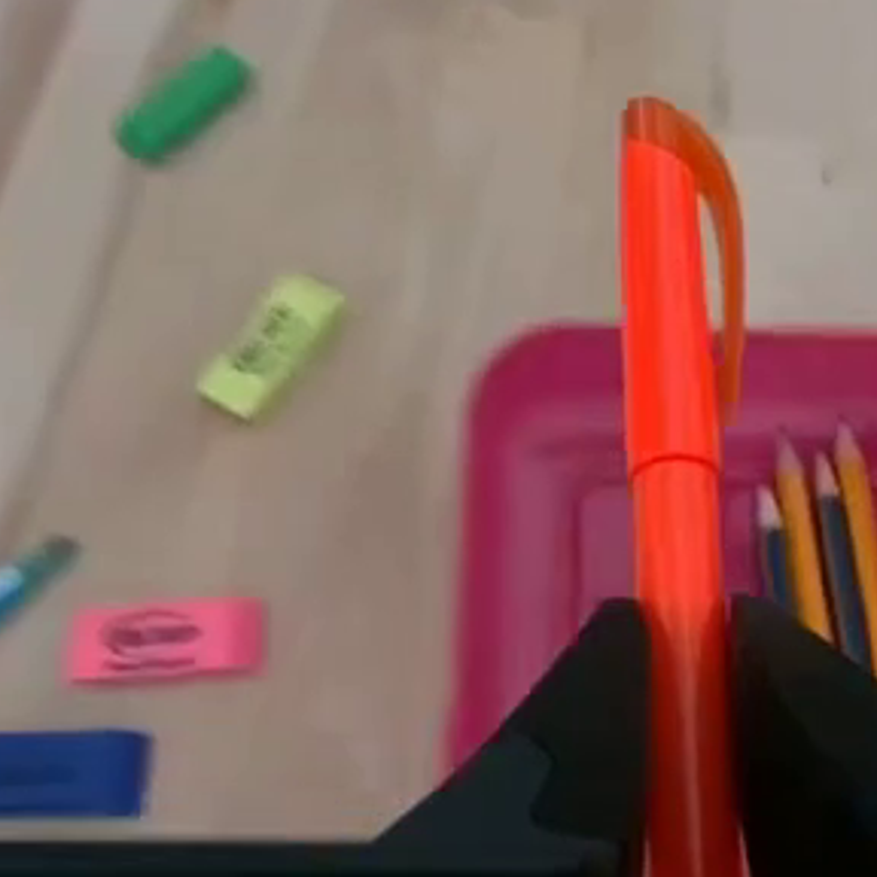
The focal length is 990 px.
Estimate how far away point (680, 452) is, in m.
0.114
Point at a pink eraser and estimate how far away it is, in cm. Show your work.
Pixel: (175, 641)
Opposite edges: (71, 641), (260, 641)
Size in pixels = 260 − 71 = 189 px
Real size ≈ 5.0 cm
Depth = focal length × real size ÷ size in pixels = 990 × 5.0 ÷ 189 = 26.2 cm
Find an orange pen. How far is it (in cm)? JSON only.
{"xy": [671, 159], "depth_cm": 13.9}
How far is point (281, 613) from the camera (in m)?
0.265
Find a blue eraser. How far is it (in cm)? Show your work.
Pixel: (19, 771)
Opposite edges: (45, 732), (45, 817)
Size in pixels = 817 − 732 = 85 px
Real size ≈ 2.1 cm
Depth = focal length × real size ÷ size in pixels = 990 × 2.1 ÷ 85 = 24.5 cm
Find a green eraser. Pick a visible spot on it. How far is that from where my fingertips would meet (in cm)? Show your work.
Where the fingertips would meet: at (681, 639), depth ≈ 10.9 cm
Green eraser: at (202, 86), depth ≈ 33.4 cm
Forward = object depth − fingertip depth = 33.4 − 10.9 = 22.5 cm
Right of the fingertips ≈ -14.1 cm
Down from the fingertips ≈ -14.9 cm
Distance = √(forward² + right² + down²) = √(22.5² + (-14.1)² + (-14.9)²) = 30.4 cm
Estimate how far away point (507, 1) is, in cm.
35.2
